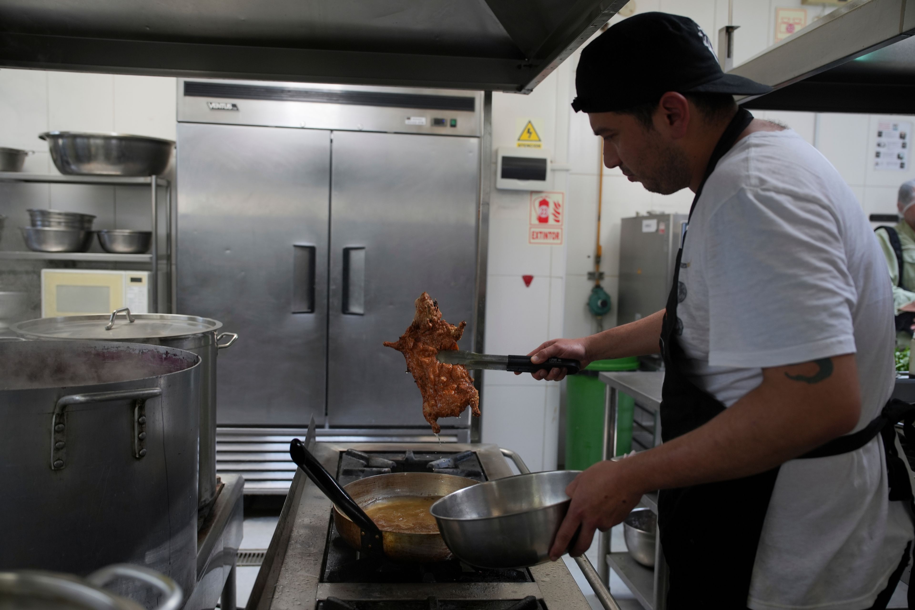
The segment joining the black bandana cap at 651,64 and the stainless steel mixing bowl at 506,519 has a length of 0.8 m.
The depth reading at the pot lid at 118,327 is 1.7 m.
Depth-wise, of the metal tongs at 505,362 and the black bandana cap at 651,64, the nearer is the black bandana cap.
